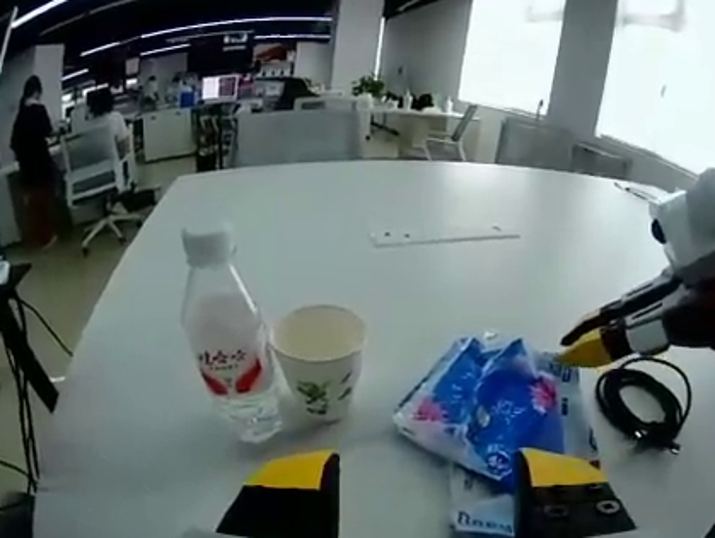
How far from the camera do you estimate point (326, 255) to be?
54.2 cm

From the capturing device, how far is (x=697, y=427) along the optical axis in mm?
226

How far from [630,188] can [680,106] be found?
129.5 cm

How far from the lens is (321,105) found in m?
2.036

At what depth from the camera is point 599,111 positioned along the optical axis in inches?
88.50

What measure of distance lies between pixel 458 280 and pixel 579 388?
0.236 meters

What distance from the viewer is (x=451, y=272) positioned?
507 millimetres

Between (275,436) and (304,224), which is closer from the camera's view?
(275,436)

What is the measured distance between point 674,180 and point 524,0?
269.3 centimetres

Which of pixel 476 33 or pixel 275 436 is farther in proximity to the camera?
pixel 476 33

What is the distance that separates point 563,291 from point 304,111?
3.348 ft

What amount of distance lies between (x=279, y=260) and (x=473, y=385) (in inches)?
13.61

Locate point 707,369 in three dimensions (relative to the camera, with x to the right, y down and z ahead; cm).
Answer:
(46.6, 13.0, 29.8)

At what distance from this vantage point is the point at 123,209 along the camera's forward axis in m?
2.582

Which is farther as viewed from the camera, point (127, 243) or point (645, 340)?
point (127, 243)

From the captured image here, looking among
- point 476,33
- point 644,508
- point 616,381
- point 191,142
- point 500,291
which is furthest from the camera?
point 191,142

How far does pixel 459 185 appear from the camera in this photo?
93.5 cm

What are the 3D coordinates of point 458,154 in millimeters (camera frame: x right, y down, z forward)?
(835, -1002, 2920)

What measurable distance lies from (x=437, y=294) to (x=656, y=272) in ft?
1.656

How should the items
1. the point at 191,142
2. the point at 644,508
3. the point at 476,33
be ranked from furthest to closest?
the point at 191,142, the point at 476,33, the point at 644,508

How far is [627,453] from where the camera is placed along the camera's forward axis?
0.224m

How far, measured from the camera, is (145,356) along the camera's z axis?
1.119ft

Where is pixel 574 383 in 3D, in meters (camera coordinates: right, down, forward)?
(0.207, 0.110, 0.290)
